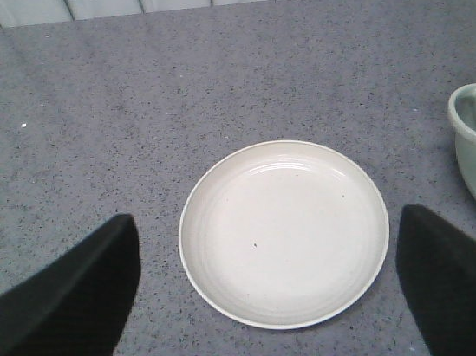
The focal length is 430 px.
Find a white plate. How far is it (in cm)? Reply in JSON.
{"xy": [283, 225], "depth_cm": 41.7}
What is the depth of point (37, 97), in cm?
60.7
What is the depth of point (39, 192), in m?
0.49
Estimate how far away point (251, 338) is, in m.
0.36
